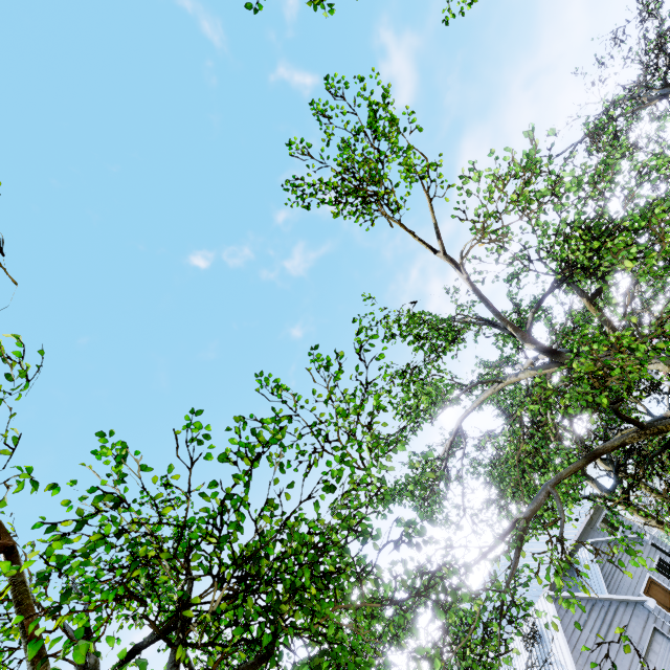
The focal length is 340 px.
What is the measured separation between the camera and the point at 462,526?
11.0 m

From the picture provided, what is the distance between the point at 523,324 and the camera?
1456cm

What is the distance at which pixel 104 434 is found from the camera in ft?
14.2

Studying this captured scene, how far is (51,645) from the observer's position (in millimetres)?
3031

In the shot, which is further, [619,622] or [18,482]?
[619,622]

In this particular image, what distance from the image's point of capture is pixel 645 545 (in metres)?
22.6

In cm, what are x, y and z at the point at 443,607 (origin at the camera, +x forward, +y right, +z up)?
(779, 252, -634)

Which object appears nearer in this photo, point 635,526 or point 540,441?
point 540,441

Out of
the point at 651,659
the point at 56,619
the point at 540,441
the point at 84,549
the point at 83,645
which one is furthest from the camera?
the point at 651,659

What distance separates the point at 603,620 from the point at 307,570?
64.8 feet

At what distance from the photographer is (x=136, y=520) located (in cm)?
467

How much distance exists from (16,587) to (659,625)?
24.0 m

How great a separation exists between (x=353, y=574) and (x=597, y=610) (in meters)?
17.6

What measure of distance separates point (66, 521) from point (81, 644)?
7.39 feet

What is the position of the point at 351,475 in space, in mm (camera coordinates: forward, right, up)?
(5480, 265, -2304)

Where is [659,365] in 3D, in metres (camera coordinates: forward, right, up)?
(7.97, 7.71, -0.73)

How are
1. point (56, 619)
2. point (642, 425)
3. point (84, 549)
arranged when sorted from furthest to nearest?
1. point (642, 425)
2. point (56, 619)
3. point (84, 549)

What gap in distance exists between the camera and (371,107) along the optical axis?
27.4ft

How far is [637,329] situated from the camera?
2436 cm

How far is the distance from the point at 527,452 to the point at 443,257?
7036mm

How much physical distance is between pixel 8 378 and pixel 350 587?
665 cm

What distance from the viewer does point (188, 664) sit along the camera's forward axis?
9.76 metres
